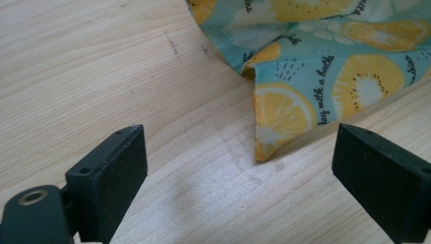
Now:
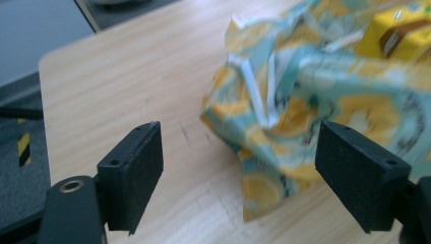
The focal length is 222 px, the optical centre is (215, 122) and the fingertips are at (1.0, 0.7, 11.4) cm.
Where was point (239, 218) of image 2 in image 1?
[247, 156]
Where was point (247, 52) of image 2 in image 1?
out of view
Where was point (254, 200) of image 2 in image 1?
[272, 129]
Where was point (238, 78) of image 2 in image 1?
out of view
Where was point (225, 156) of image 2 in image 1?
[230, 73]
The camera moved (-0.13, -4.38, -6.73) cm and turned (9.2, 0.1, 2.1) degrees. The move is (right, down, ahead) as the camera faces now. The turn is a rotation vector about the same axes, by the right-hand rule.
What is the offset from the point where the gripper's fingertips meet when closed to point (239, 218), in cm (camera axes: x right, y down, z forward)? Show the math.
Match in image 1: (247, 156)
Lens distortion: small
Without the rotation = (247, 156) rotated by (-9.2, -0.1, -2.1) degrees = (250, 192)
Disparity in y = 192 - 218 = -26 px
Pixels from centre = 192 - 122 = 70 px
Depth = (focal length * move down - pixels from centre * move ahead) / disparity = (222 * (-4.38) - 70 * (-6.73)) / (-26) = (-972.36 - (-471.1)) / (-26) = -501.26 / (-26) = 19.3 cm
Right of the camera = (x - centre x) * depth / focal length = (239 - 215) * 19.3 / 222 = 2.1 cm
Down from the camera = (y - centre y) * depth / focal length = (218 - 122) * 19.3 / 222 = 8.3 cm
From the fingertips = (right, down, depth) - fingertips = (2.1, 8.3, 19.3) - (1.0, 0.7, 11.4) = (1.1, 7.6, 7.9) cm
Between the fingers? no
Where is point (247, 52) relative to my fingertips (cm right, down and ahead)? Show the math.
Match in image 1: out of view, so can't triangulate
Depth ~ 17.4 cm
Right of the camera = (x - centre x) * depth / focal length = (247 - 215) * 17.4 / 222 = 2.5 cm
Down from the camera = (y - centre y) * depth / focal length = (52 - 122) * 17.4 / 222 = -5.5 cm
From the fingertips = (right, down, depth) - fingertips = (2.5, -5.5, 17.4) - (1.0, 0.7, 11.4) = (1.5, -6.2, 6.0) cm
Between the fingers? no
